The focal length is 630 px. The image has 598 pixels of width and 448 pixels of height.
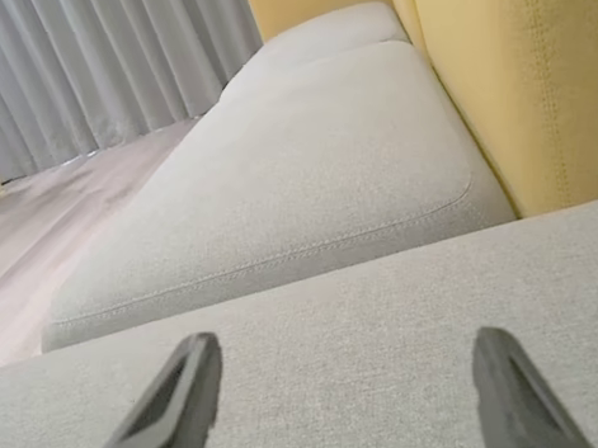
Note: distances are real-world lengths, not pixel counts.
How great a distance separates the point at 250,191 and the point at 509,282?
0.455 metres

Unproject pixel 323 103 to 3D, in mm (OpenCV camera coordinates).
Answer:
(41, -196, 1065)

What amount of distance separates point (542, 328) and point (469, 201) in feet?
1.127

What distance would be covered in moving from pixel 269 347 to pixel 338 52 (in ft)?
4.514

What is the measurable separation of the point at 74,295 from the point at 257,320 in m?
0.381

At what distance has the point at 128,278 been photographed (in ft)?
2.358

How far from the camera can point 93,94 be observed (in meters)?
4.000

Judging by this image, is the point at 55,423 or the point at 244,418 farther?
the point at 55,423

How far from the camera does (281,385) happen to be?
0.347m

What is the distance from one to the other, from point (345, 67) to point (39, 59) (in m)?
3.151

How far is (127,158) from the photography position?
3.557 meters

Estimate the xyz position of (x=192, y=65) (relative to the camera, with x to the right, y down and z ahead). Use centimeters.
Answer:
(-62.3, -92.4, 387.9)

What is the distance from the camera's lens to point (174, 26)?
380.5 cm

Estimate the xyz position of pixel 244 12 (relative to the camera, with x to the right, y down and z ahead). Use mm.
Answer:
(-304, -1195, 3756)

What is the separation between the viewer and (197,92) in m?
3.942

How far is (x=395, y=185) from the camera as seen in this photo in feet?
2.230

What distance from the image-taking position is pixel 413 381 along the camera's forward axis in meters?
0.308

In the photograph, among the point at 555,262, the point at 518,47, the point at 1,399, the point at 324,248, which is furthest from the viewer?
the point at 324,248

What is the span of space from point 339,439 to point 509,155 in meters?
0.452

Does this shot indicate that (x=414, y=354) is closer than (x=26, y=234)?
Yes

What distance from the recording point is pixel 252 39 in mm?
3813

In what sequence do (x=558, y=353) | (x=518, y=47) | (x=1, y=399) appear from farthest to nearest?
(x=518, y=47), (x=1, y=399), (x=558, y=353)

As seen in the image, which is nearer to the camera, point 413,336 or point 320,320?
point 413,336
